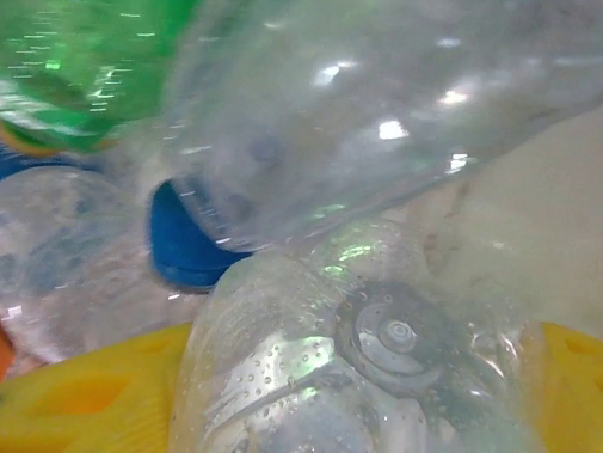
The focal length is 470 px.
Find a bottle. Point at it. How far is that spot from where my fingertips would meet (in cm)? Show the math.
Where the fingertips would meet: at (362, 351), depth: about 9.3 cm
Bottle: at (326, 350), depth: about 6.5 cm
Forward = object depth - fingertip depth = 6.5 - 9.3 = -2.8 cm
Right of the fingertips: about -0.5 cm
Down from the fingertips: about -1.1 cm
Straight-line distance = sqrt(forward^2 + right^2 + down^2) = sqrt((-2.8)^2 + (-0.5)^2 + (-1.1)^2) = 3.0 cm
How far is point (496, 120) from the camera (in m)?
0.099
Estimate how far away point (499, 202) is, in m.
0.105
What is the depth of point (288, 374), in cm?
6.4
